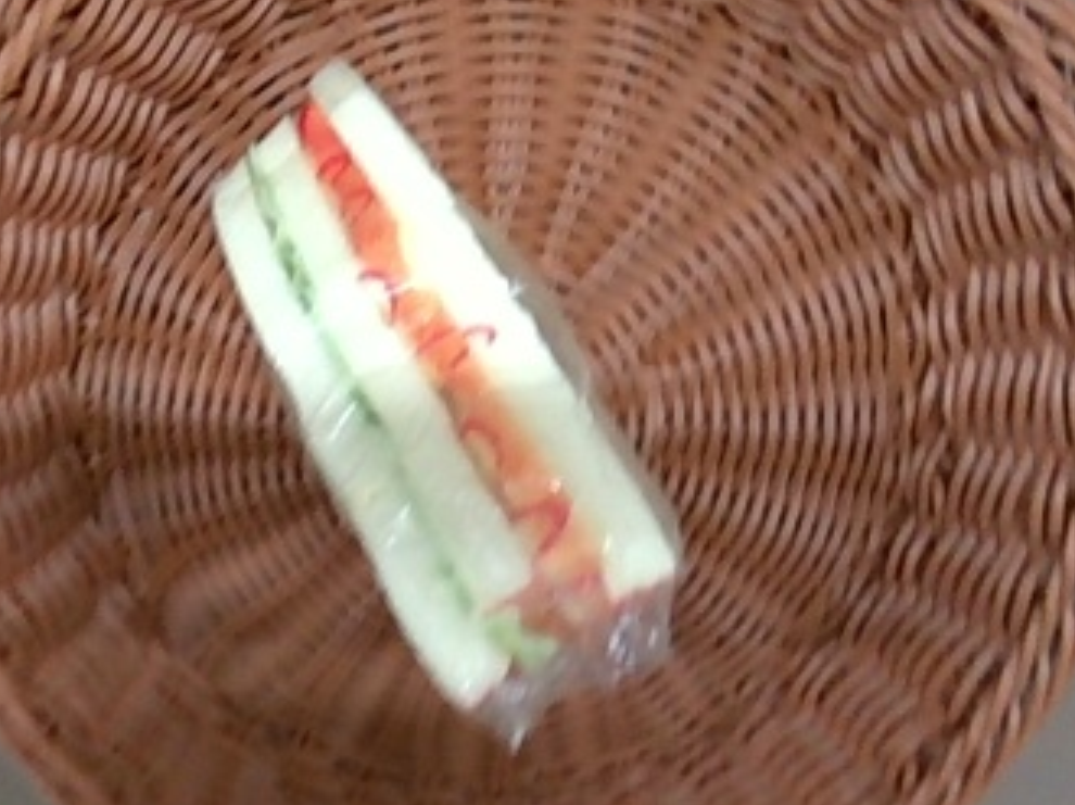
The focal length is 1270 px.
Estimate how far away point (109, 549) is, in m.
0.344
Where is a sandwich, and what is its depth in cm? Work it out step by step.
Pixel: (441, 402)
Edge pixels: (317, 466), (564, 327)
Size in pixels = sqrt((564 - 317)**2 + (466 - 327)**2) = 283 px
Real size ~ 5.5 cm
Depth = focal length * real size / size in pixels = 1270 * 5.5 / 283 = 24.7 cm
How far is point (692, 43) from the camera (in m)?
0.298
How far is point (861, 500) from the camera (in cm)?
32.8
